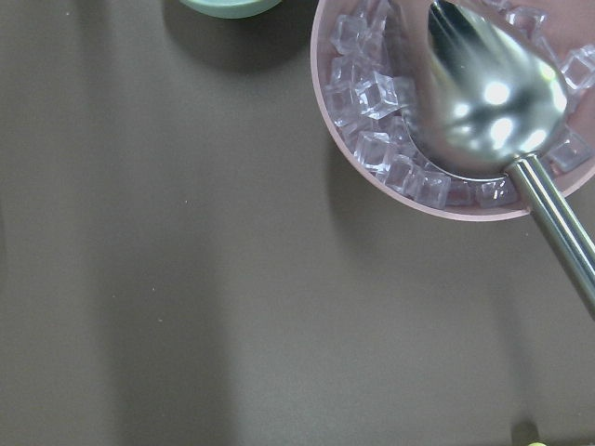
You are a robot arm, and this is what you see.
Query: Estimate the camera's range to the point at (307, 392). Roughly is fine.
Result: 341 millimetres.
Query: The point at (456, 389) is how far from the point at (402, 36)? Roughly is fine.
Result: 271 millimetres.
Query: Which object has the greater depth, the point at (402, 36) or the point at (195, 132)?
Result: The point at (195, 132).
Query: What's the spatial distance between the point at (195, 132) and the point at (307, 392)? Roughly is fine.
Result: 227 millimetres.
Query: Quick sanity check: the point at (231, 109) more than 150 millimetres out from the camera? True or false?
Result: True.
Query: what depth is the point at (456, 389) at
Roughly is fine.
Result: 341 millimetres.
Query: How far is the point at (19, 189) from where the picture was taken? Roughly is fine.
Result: 347 millimetres.
